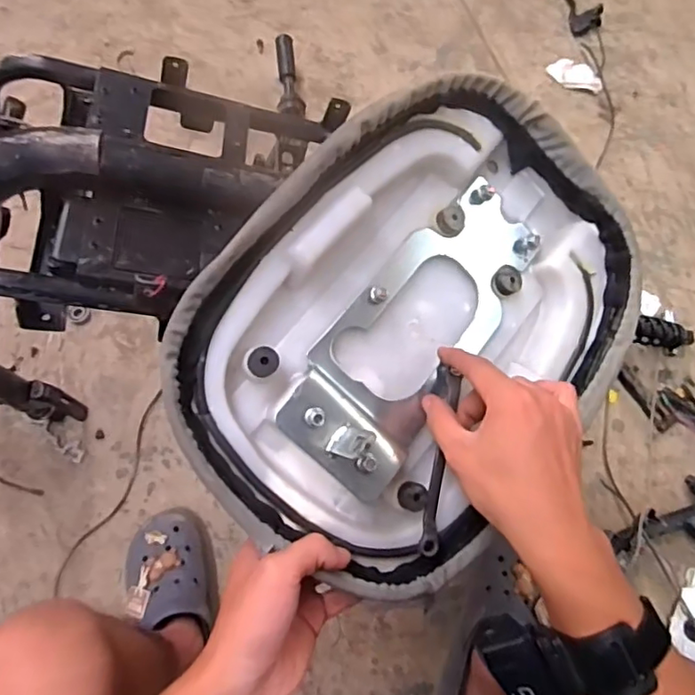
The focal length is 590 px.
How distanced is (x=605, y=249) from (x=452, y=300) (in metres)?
0.137

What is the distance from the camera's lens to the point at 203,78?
1.233 meters

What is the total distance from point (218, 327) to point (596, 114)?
110.7 centimetres

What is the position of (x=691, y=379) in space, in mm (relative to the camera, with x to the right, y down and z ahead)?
(568, 53, 970)

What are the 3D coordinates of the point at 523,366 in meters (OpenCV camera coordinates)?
(0.141, 0.015, 0.469)

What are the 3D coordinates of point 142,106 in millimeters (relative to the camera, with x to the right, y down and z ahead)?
(-161, -190, 464)

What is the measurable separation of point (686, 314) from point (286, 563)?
0.931 meters

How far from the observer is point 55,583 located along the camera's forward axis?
0.804m

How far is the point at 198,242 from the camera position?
17.01 inches

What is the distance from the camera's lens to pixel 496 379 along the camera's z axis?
376 millimetres

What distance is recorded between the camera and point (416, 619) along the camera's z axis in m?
0.802

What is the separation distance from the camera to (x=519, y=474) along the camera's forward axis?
0.351m

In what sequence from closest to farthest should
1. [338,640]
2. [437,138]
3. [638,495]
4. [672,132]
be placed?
[437,138] < [338,640] < [638,495] < [672,132]

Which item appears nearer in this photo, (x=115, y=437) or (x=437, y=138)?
(x=437, y=138)

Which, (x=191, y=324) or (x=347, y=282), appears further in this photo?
(x=347, y=282)

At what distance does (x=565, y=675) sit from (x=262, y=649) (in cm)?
17.4

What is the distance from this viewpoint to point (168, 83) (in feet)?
1.568

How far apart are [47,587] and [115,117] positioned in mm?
654

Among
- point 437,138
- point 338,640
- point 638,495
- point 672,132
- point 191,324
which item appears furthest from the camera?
point 672,132

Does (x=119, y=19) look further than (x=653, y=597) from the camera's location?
Yes

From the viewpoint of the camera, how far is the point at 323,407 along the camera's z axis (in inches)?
15.14

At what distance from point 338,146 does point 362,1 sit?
117.3 centimetres

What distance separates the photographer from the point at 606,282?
1.559 ft
